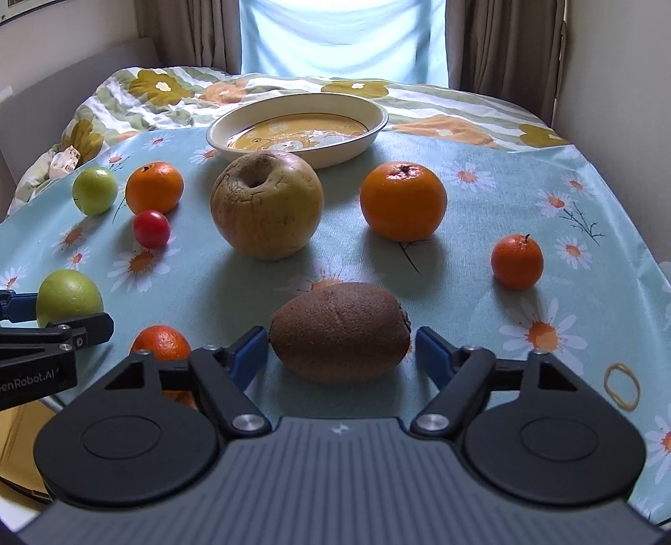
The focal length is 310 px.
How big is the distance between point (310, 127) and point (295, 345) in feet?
1.016

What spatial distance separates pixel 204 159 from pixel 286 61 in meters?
1.478

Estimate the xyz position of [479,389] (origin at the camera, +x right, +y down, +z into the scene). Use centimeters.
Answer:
(3.6, 3.4, 6.9)

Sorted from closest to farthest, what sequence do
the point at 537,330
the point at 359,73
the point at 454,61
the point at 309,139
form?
the point at 537,330 < the point at 309,139 < the point at 454,61 < the point at 359,73

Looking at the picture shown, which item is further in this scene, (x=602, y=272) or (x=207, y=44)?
(x=207, y=44)

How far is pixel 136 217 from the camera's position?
20.8cm

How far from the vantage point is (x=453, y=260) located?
0.662ft

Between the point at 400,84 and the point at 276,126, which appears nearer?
the point at 276,126

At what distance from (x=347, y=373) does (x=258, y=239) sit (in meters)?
0.093

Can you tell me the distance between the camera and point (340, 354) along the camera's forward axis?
11.4 cm

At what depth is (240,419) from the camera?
58 mm

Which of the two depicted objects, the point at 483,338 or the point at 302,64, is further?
the point at 302,64

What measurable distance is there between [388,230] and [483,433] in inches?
6.31

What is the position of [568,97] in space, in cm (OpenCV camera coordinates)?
(97.5, -68.1, 92.9)

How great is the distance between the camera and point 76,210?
10.89 inches

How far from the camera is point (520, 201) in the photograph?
25.2 cm

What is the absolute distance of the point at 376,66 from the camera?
1382 millimetres

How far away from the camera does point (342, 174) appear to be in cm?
28.3

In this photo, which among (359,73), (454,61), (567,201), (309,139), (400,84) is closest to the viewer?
(567,201)

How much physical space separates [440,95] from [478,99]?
0.568 ft

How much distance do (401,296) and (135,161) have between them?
392mm

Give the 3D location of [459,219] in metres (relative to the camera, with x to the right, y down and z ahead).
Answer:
(0.094, -0.030, 0.233)

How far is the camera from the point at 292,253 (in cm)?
19.4
